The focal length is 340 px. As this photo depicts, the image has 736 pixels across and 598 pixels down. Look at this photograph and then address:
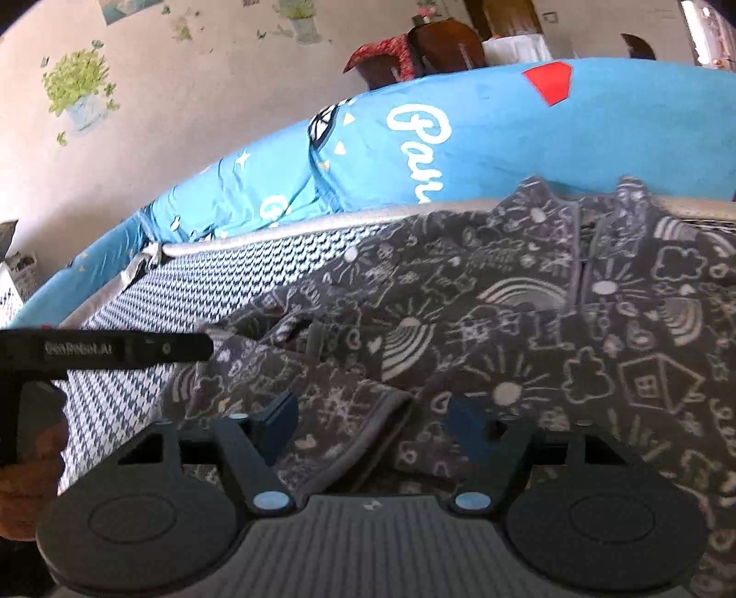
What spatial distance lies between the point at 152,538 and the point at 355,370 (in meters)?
0.183

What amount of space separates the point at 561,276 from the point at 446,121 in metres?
0.252

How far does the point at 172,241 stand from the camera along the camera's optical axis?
810 millimetres

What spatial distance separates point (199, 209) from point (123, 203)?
79.3cm

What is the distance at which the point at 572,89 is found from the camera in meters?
0.259

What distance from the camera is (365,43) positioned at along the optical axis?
5.235ft

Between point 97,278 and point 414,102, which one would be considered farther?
point 97,278

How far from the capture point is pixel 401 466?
151 millimetres

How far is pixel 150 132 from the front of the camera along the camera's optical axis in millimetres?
1075

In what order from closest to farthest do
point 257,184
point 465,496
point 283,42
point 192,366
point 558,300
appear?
point 465,496, point 558,300, point 192,366, point 257,184, point 283,42

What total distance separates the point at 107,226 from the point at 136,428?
126.8 centimetres

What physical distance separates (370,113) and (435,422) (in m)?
0.406

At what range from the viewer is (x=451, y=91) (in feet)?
1.102

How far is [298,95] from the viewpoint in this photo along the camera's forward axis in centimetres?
145.3

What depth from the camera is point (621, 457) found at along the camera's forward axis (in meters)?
0.061

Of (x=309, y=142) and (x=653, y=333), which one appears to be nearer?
(x=653, y=333)

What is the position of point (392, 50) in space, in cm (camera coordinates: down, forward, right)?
(-119.6, 118.2, 9.3)

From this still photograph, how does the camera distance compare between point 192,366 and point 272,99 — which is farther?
point 272,99

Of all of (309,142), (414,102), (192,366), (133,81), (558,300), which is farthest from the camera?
(133,81)

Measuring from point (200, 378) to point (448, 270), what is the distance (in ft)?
0.662

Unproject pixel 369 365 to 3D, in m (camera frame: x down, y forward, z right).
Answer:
(0.030, 0.222, -0.001)

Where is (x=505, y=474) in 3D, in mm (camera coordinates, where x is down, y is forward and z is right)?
(32, 63, 28)

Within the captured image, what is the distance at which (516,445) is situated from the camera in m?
0.073
